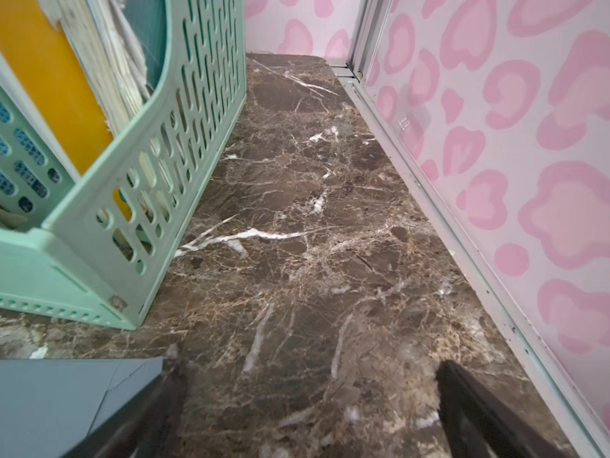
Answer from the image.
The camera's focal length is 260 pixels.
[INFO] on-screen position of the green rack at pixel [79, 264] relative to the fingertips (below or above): Above.
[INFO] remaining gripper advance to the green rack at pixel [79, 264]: 2.5 cm.
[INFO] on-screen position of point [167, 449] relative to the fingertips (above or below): Below.
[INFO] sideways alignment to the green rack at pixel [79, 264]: 9.7 cm to the left.
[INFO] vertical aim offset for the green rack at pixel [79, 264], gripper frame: 2.9 cm up.
